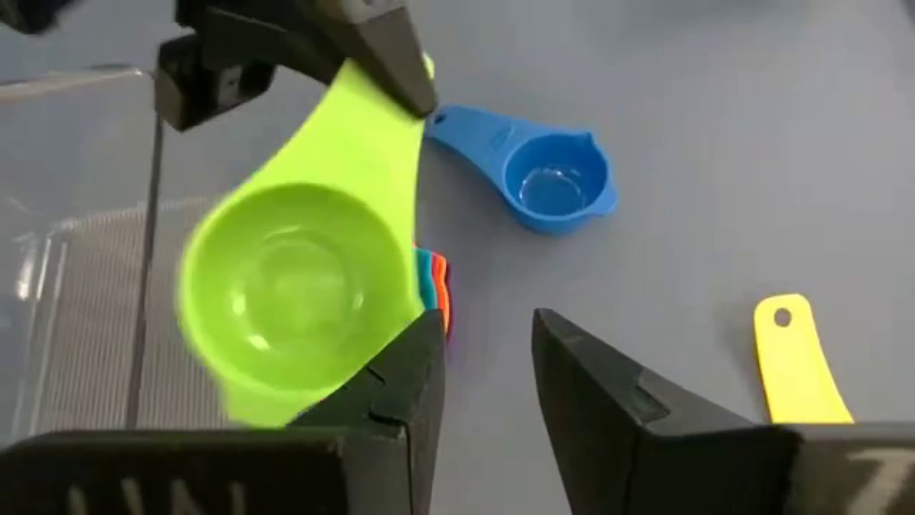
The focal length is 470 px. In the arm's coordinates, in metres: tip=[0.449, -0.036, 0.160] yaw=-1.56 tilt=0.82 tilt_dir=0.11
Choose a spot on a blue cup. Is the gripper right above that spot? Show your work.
Blue cup: pixel (551, 179)
Spot straight below the gripper: (503, 415)
Error right in the picture ≈ 0.035 m
Error up in the picture ≈ 0.134 m
Picture right, in the arm's axes = (cos(yaw), sin(yaw)) = (cos(-1.56), sin(-1.56)) = (0.011, -1.000)
Picture up, in the arm's axes = (-sin(yaw), cos(yaw)) = (1.000, 0.011)
Move = error right * picture right + error up * picture up = 0.035 * (0.011, -1.000) + 0.134 * (1.000, 0.011) = (0.134, -0.034) m
Goal = tip + move = (0.449, -0.036) + (0.134, -0.034) = (0.583, -0.070) m
Length of the move = sqrt(0.134^2 + (-0.034)^2) = 0.138 m
Lined up (within 0.02 m)? 0.138 >= 0.02, so no
